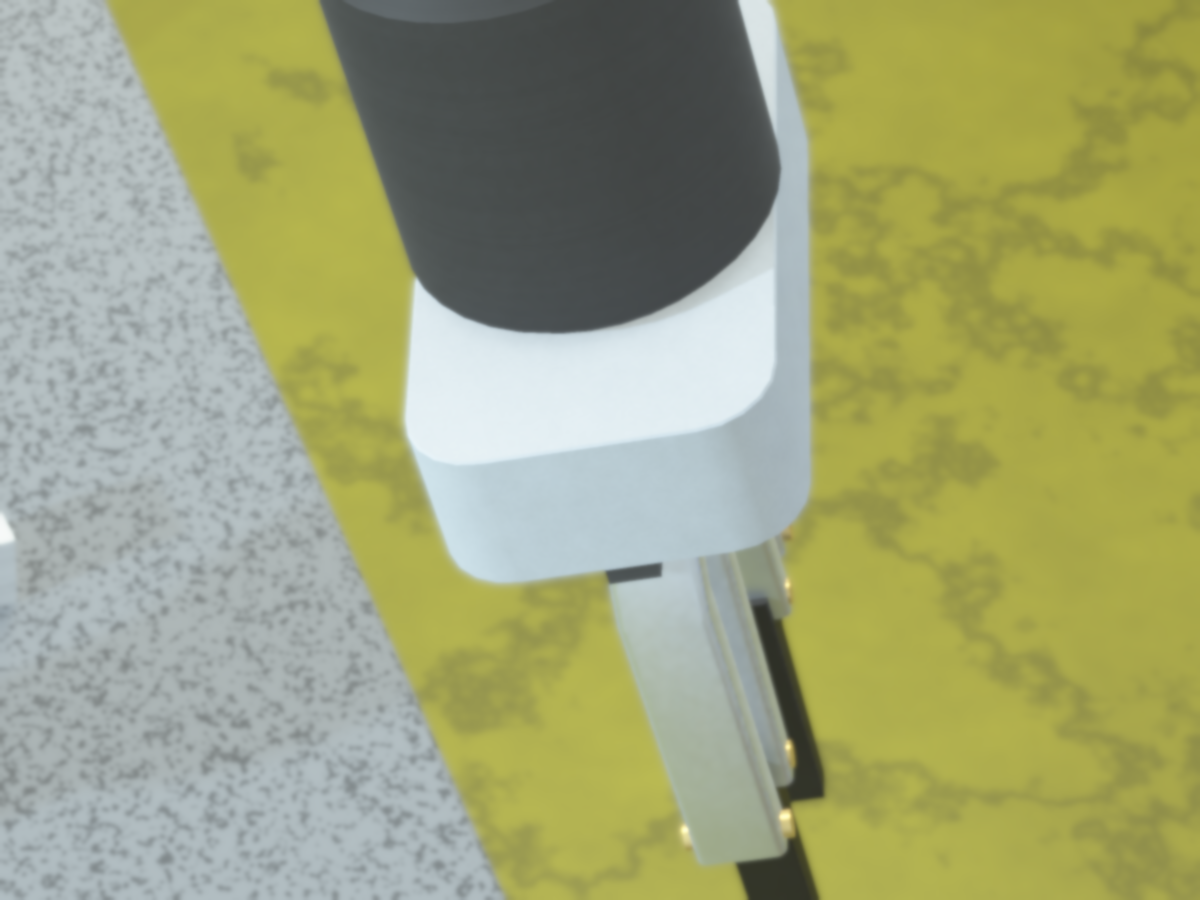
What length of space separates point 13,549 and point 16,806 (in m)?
0.074

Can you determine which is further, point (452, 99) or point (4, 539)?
point (4, 539)

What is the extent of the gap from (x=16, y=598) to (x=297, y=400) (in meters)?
1.141

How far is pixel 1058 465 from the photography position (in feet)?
8.073

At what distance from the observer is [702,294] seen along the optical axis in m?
0.759

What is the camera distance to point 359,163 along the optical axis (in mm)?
2594

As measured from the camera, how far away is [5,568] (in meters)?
1.317

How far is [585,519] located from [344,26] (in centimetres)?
8.1

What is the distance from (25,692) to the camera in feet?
4.279

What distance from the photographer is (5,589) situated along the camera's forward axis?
132.2cm

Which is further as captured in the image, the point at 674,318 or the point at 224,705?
the point at 224,705

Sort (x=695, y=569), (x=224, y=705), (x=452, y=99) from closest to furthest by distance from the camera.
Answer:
(x=452, y=99), (x=695, y=569), (x=224, y=705)

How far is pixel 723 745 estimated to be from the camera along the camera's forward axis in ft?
2.636

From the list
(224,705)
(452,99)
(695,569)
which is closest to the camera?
(452,99)

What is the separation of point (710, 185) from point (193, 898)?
543mm

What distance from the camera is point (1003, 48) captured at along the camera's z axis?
2.687 meters

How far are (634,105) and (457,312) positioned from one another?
0.051 m

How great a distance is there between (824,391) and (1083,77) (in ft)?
0.937

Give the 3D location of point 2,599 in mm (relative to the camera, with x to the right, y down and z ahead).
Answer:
(-154, 39, 1324)

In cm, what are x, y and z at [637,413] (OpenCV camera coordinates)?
(0.5, -0.5, 74.4)

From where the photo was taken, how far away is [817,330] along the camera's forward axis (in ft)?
8.271

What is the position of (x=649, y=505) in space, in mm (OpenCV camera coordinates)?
(7, 8, 750)
